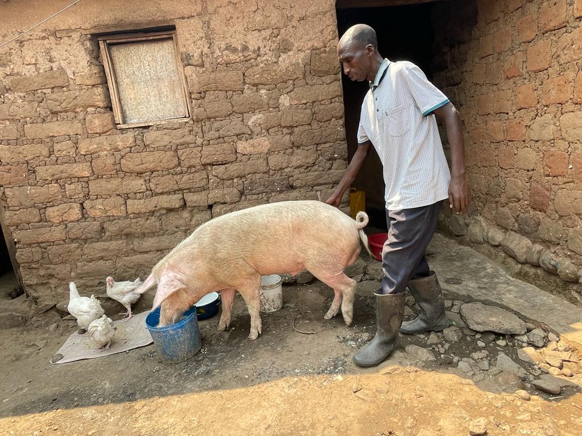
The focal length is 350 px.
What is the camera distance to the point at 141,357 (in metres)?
3.21

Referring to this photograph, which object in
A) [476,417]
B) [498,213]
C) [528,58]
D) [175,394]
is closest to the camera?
[476,417]

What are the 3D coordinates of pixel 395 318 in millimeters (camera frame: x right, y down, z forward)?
(806, 775, 2695)

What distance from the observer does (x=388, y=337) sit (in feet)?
8.96

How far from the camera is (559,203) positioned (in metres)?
3.32

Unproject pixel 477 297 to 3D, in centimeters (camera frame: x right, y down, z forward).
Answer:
(185, 79, 349)

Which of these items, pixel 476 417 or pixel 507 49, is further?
pixel 507 49

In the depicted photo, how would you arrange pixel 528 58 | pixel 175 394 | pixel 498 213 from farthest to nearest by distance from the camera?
pixel 498 213 > pixel 528 58 > pixel 175 394

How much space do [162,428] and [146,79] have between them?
3.43 meters

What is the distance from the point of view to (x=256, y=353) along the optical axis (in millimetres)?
3047

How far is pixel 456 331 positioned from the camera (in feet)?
9.75

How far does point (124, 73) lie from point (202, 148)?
1.19 m

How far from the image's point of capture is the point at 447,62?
196 inches

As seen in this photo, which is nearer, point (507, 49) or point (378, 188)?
point (507, 49)

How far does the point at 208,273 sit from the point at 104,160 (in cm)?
195

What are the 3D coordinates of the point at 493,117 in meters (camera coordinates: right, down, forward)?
(2.39, -1.19, 4.15)

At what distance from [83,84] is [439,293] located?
4.11 m

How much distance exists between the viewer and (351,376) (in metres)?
2.63

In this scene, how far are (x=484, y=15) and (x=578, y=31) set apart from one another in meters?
1.39

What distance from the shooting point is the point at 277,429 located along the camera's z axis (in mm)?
2248

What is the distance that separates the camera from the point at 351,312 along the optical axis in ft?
10.6

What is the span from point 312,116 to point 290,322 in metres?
2.26
